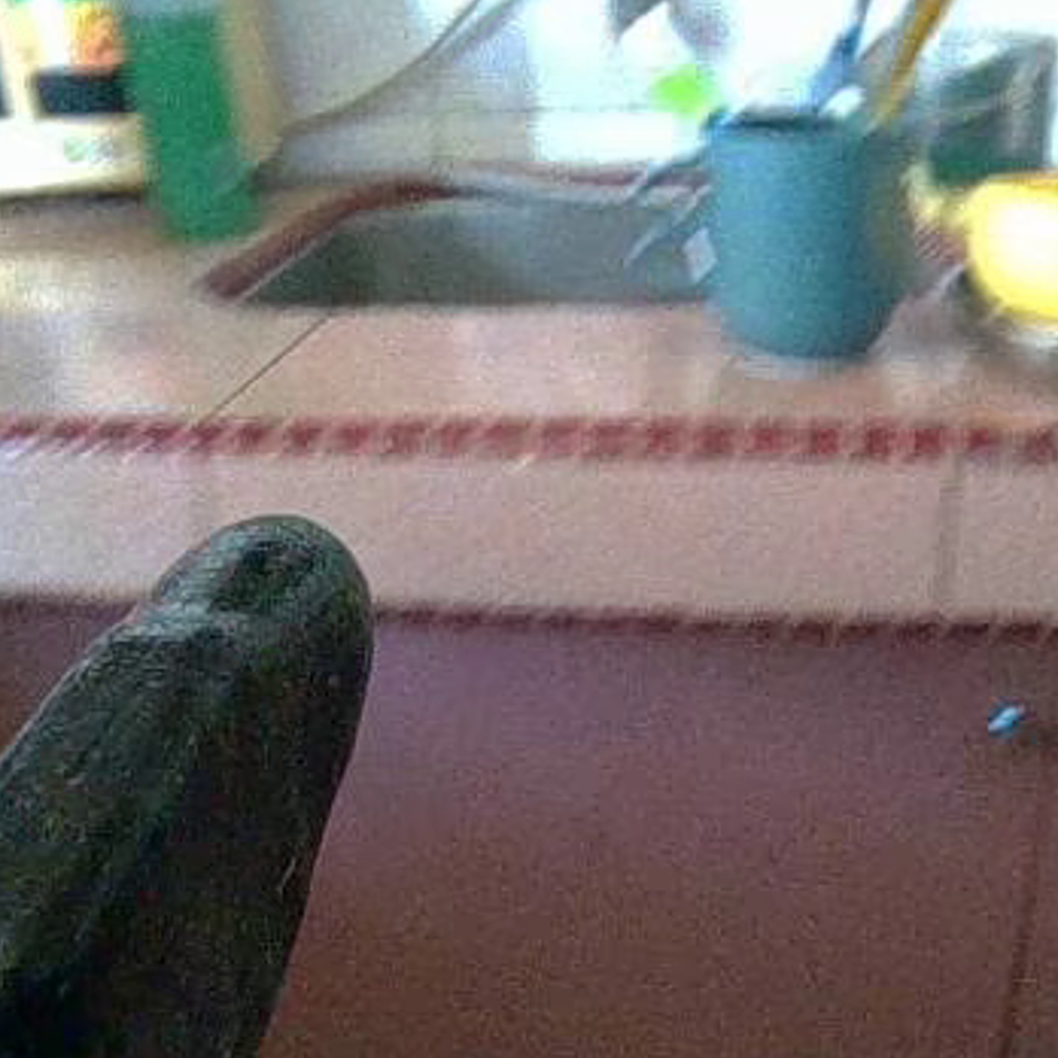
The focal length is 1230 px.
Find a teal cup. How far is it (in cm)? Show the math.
Position in the image: (807, 211)
Endpoints: (709, 235), (910, 235)
Size in pixels = 910 - 709 = 201 px
Physical size: about 8.1 cm
Depth = focal length * physical size / size in pixels = 1230 * 8.1 / 201 = 49.6 cm
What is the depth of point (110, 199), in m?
0.861
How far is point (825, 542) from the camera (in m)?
0.455
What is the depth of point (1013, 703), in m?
0.545
